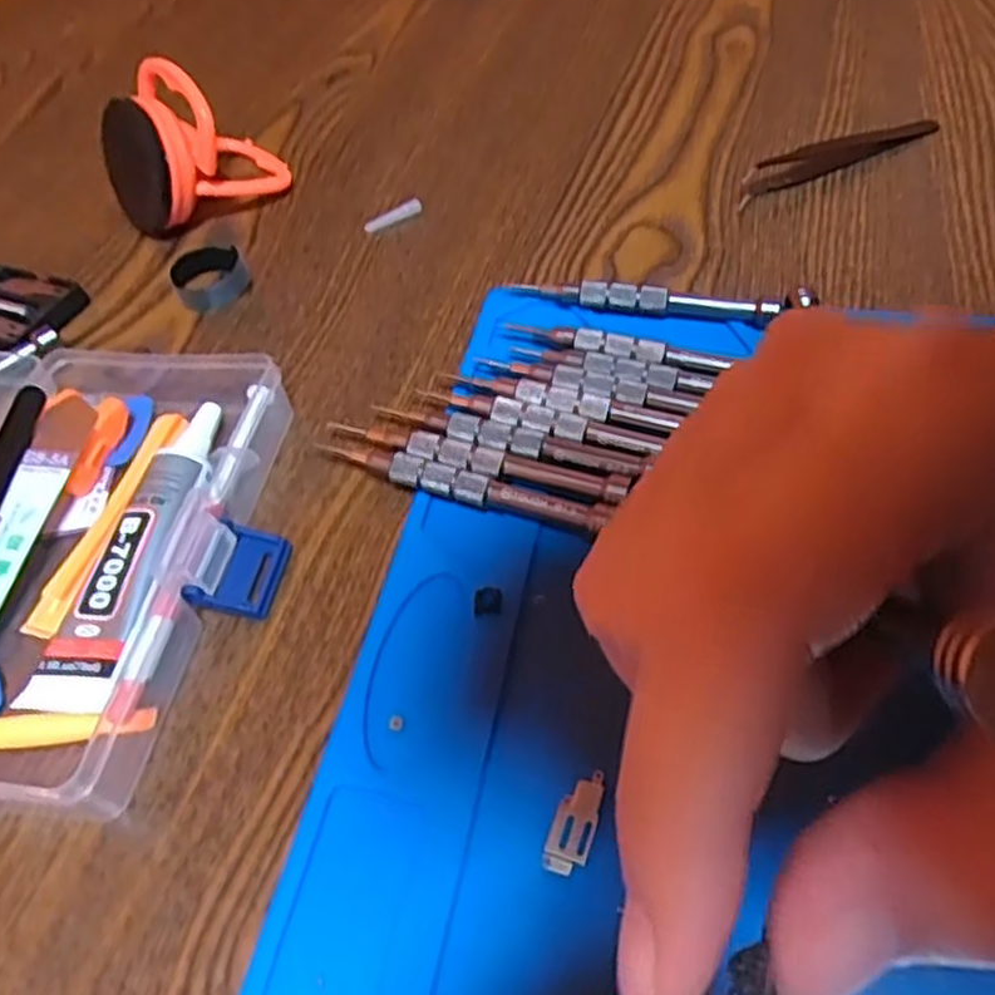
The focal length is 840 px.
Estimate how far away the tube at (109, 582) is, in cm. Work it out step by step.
Edges: (220, 410), (46, 713)
Real size ≈ 10.6 cm
Size in the image = √((220 - 46)² + (713 - 410)²) = 349 px
Distance = focal length × real size / size in the image = 840 × 10.6 / 349 = 25.5 cm
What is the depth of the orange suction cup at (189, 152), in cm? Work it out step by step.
Edges: (142, 60), (286, 192)
Real size ≈ 8.7 cm
Size in the image = √((286 - 142)² + (192 - 60)²) = 195 px
Distance = focal length × real size / size in the image = 840 × 8.7 / 195 = 37.5 cm
